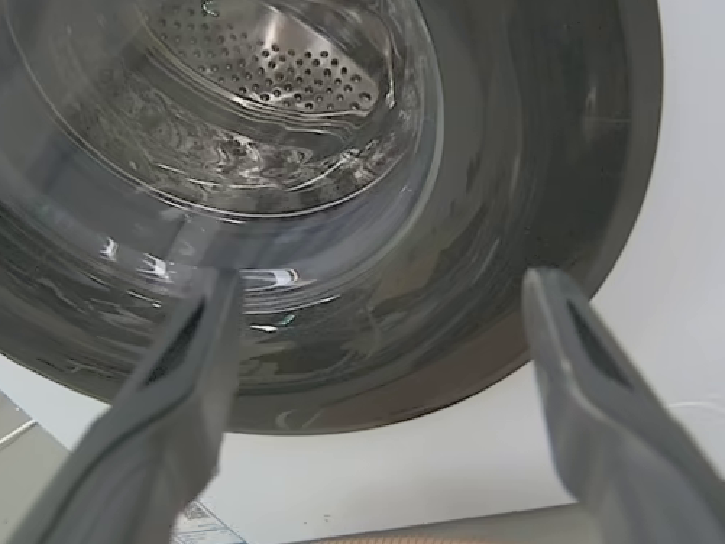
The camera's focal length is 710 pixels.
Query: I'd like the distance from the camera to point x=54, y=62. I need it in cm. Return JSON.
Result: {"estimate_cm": 43.3}
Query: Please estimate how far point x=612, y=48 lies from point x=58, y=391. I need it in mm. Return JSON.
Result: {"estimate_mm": 506}
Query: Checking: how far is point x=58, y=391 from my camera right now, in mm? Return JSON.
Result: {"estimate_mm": 599}
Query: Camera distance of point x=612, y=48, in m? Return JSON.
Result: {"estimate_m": 0.301}
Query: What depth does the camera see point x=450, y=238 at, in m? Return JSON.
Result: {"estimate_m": 0.414}
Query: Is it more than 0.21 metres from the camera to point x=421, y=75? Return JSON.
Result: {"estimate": true}
